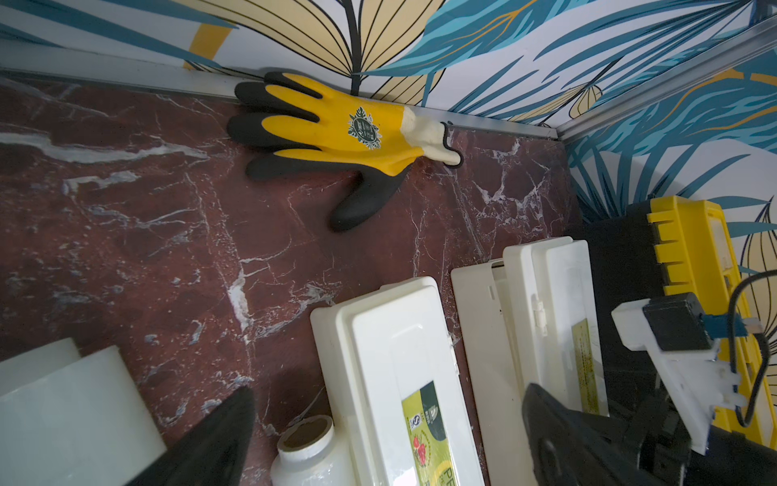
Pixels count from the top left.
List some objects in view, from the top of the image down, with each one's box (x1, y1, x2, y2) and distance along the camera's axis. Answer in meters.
yellow black glove: [227, 72, 462, 231]; 0.247 m
yellow black toolbox: [582, 196, 777, 449]; 0.377 m
white plastic box: [451, 237, 608, 486]; 0.257 m
white plastic box: [311, 277, 484, 486]; 0.175 m
white plastic bottle: [270, 416, 356, 486]; 0.185 m

